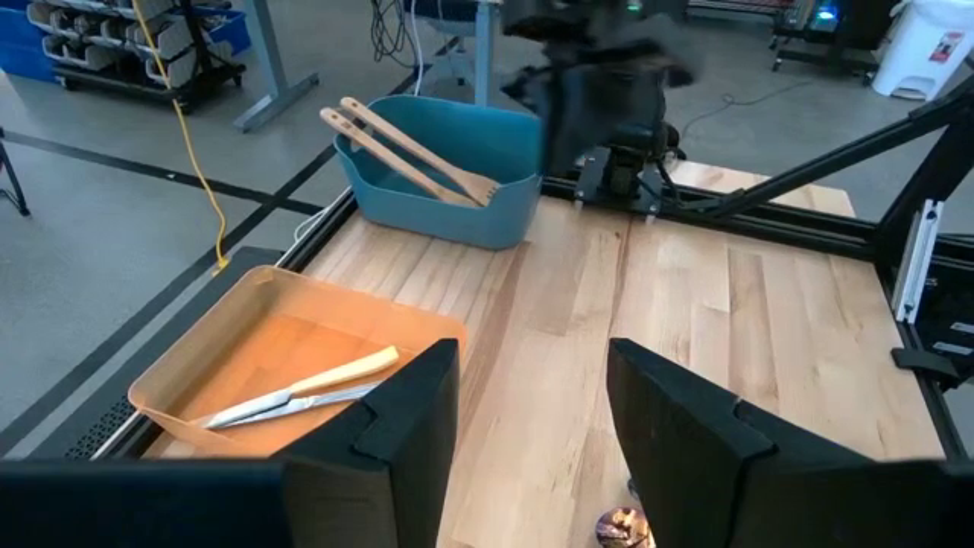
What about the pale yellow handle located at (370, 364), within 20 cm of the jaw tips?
nope
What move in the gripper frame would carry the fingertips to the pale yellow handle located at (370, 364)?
left: 13.6 cm, down: 20.2 cm, forward: 35.1 cm
